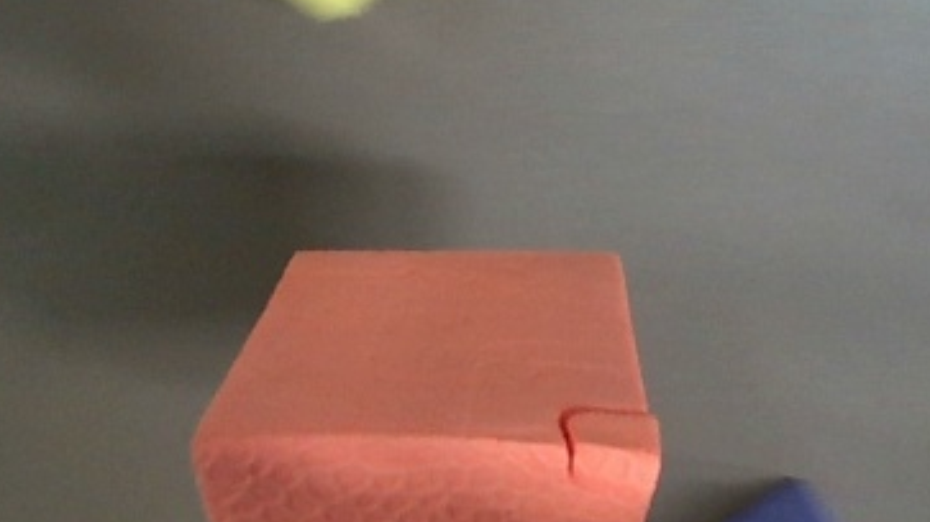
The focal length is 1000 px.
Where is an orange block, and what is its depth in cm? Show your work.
Location: (426, 438)
Edges: (211, 519), (644, 519)
Apparent size = 644 - 211 = 433 px
Real size ≈ 5.5 cm
Depth = focal length × real size / apparent size = 1000 × 5.5 / 433 = 12.7 cm
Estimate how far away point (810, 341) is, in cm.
30.2
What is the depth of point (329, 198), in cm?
28.7
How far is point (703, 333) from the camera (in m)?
0.300
